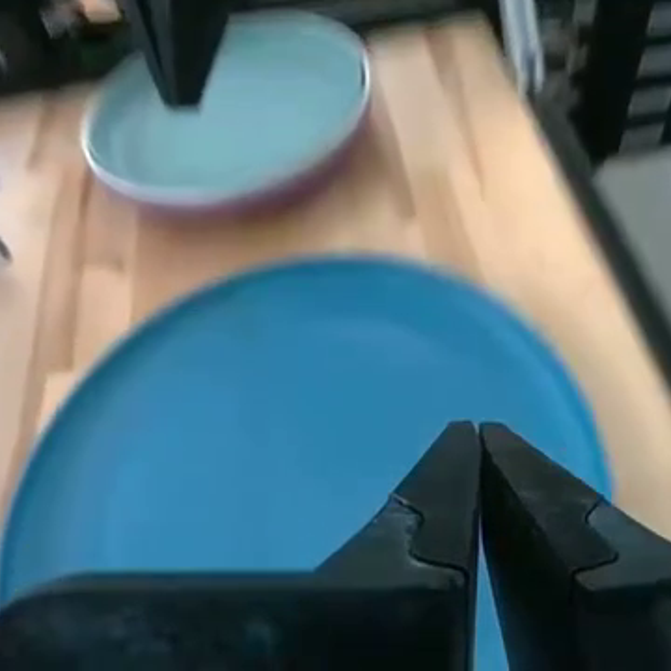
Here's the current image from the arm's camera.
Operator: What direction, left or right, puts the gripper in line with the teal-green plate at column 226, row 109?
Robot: left
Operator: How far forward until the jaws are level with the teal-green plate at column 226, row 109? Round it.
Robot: roughly 14 in
